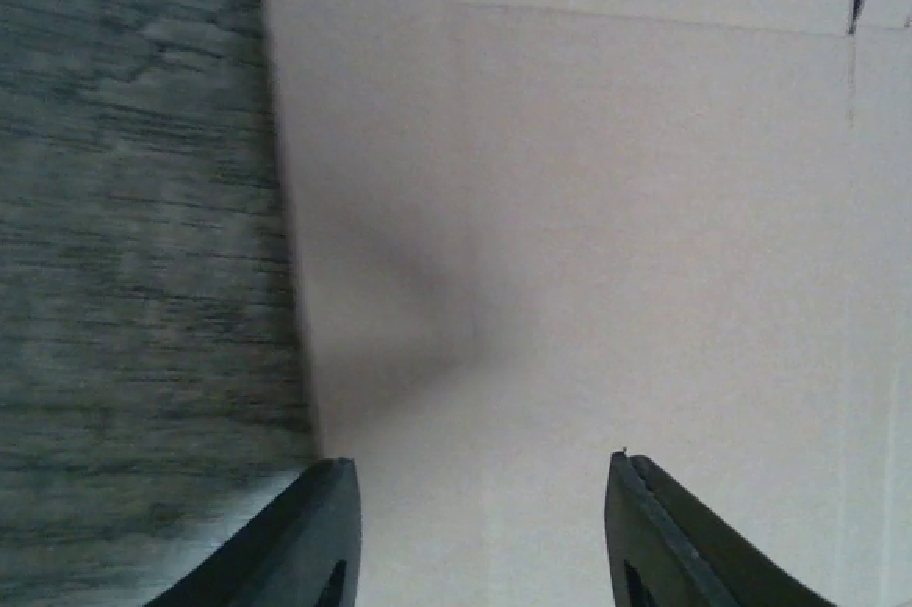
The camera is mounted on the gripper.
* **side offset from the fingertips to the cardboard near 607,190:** Right: 2.5 cm.
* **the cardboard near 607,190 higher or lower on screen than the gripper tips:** Higher.
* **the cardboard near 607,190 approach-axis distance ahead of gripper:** 4.8 cm.
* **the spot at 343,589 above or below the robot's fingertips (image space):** Below.
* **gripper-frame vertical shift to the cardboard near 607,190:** Up: 3.4 cm.
